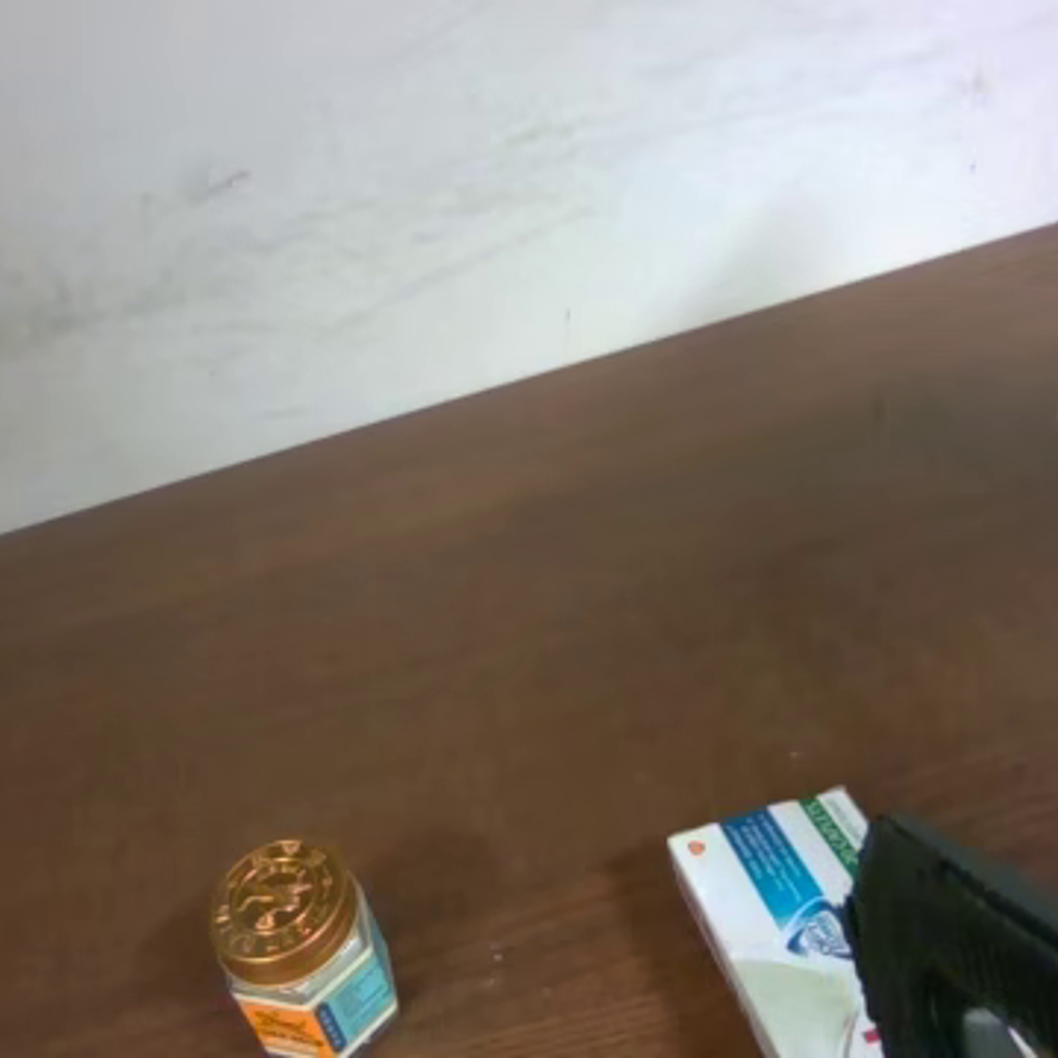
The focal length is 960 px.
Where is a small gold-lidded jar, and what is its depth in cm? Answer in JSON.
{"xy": [301, 950], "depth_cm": 23.4}
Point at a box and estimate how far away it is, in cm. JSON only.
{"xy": [765, 865], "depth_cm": 24.5}
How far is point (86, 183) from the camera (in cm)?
54.1
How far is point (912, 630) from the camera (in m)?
0.34
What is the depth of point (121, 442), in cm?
61.9
